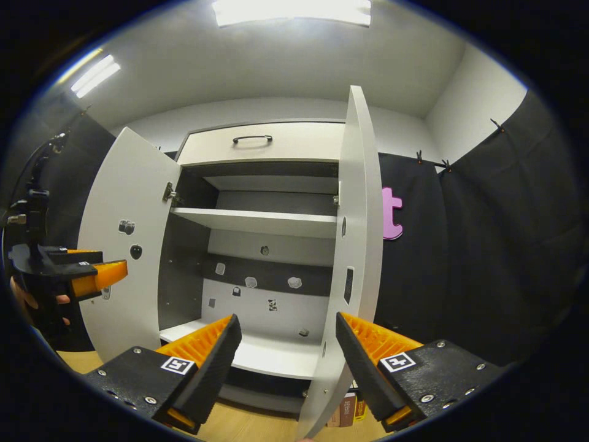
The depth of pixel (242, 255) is 69 centimeters.
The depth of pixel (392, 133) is 141 centimeters.
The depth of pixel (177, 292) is 53 centimeters.
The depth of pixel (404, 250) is 73 centimeters.
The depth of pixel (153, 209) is 41 centimeters.
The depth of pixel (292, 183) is 59 centimeters.
